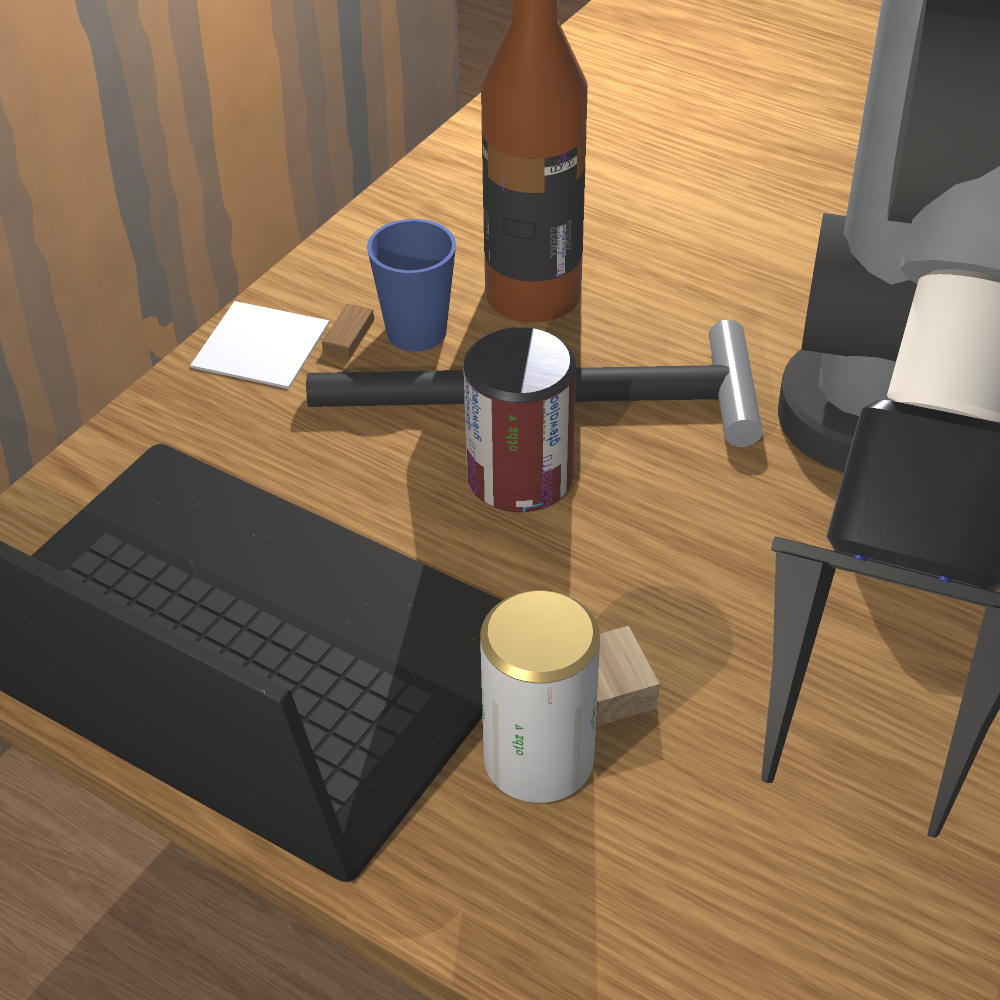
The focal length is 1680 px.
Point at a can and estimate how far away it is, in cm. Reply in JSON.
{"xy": [519, 418], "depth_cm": 108.9}
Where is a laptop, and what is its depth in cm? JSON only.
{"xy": [273, 614], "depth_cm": 107.9}
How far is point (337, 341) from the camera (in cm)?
126.6
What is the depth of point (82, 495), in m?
1.173
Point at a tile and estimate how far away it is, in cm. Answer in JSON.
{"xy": [260, 344], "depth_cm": 128.1}
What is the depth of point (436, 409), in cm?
123.1
